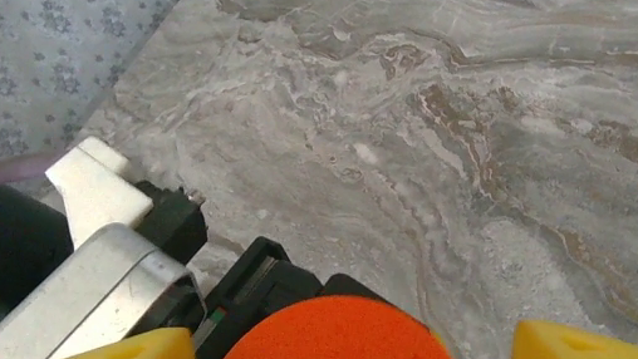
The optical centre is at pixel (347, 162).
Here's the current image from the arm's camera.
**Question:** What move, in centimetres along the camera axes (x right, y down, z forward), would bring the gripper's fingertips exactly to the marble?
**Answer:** (13.5, -4.7, 31.9)

